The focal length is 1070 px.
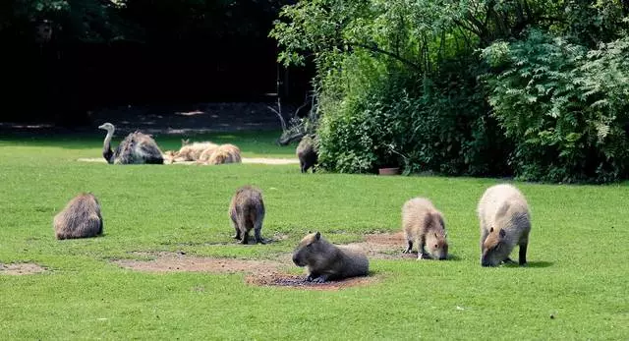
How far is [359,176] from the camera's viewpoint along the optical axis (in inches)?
861

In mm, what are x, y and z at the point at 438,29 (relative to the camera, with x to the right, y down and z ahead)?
(2437, -2755, 21031)

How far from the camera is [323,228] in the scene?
14508 mm

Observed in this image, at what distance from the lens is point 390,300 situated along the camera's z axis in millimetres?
9383

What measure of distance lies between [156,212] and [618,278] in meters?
8.01

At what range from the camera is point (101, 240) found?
13469 millimetres

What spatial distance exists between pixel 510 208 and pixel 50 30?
28370 mm

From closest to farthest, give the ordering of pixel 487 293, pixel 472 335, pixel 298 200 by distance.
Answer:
pixel 472 335 < pixel 487 293 < pixel 298 200

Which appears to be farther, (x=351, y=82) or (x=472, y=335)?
(x=351, y=82)

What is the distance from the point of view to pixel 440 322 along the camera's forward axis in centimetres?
855

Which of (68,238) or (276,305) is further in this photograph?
(68,238)

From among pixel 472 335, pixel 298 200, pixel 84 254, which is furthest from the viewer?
pixel 298 200

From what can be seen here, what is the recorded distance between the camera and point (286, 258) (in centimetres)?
1198

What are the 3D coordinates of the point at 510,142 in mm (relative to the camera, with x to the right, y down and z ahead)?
(3940, -573, 21562)

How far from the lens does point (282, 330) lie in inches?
327

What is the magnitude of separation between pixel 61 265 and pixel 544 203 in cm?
862

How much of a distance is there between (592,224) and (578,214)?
1108 millimetres

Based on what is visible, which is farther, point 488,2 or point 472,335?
point 488,2

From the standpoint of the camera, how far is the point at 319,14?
23.2 metres

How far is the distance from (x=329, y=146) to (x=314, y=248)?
13.2 m

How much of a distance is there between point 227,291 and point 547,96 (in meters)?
11.7

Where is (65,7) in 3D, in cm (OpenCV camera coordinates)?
(-765, -501, 3297)

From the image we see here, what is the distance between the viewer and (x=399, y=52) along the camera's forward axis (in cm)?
2389
